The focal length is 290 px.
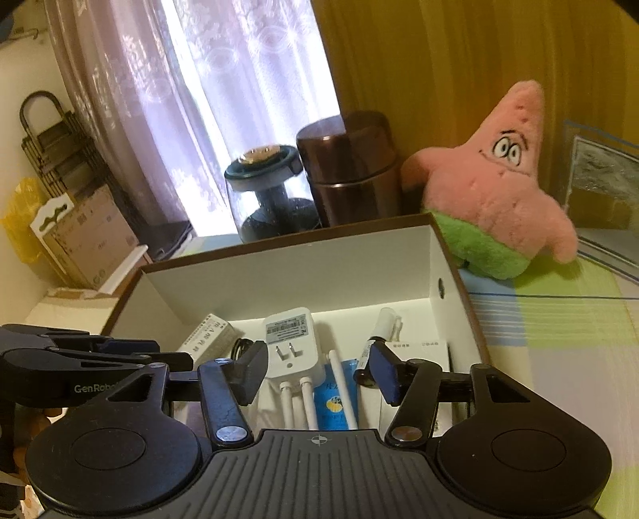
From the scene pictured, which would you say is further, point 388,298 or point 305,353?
point 388,298

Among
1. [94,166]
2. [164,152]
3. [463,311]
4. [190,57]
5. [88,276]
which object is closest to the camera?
[463,311]

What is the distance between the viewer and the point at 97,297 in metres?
1.089

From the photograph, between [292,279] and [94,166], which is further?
[94,166]

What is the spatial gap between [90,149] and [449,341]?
2.342 metres

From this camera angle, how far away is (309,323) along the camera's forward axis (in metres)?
0.307

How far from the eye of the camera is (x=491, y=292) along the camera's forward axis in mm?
318

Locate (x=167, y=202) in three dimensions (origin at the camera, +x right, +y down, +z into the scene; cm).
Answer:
(-96.3, -47.5, 169.3)

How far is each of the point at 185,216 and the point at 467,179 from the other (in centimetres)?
180.3

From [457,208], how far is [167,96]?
152.4 cm

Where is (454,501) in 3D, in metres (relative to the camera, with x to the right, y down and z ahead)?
(0.024, 0.039, 0.037)

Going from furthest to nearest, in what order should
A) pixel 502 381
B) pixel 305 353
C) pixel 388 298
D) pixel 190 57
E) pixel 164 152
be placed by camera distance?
pixel 164 152 → pixel 190 57 → pixel 388 298 → pixel 305 353 → pixel 502 381

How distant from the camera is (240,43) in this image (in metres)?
0.961

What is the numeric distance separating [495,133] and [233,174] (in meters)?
0.325

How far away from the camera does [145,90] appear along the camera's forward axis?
1154 mm

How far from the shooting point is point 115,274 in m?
1.303

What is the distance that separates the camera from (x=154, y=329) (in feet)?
1.108

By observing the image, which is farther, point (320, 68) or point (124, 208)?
point (124, 208)

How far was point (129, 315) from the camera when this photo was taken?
0.974ft

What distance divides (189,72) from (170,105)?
22.0 cm

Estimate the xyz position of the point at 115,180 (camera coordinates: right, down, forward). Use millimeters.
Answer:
(-1431, -682, 1669)

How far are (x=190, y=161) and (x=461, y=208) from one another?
60.60 inches

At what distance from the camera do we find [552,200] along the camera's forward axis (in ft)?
0.852
